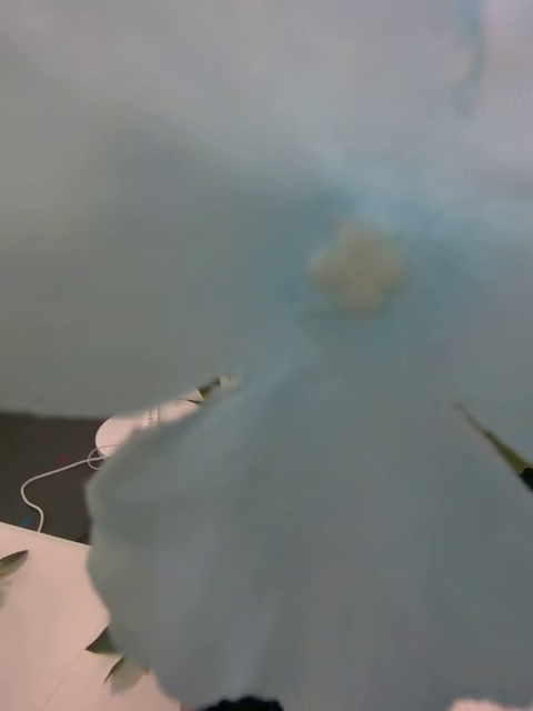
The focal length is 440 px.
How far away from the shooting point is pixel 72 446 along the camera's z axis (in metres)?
2.140

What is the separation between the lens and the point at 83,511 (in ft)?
5.664

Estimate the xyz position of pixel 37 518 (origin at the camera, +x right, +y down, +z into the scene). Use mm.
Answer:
(-884, 637, 1710)

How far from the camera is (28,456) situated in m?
2.094

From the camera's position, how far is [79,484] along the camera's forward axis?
187.7 cm

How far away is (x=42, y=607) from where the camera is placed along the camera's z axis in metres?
0.504

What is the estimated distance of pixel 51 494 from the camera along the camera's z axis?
1833 mm

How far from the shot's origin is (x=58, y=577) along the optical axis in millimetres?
542

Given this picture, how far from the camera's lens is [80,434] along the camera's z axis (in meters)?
2.226

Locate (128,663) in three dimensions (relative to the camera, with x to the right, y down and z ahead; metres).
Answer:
(-0.135, 0.311, 0.438)

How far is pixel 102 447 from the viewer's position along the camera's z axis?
2.042 metres

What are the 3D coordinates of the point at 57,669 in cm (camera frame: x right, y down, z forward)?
(-20.7, 31.7, 43.9)
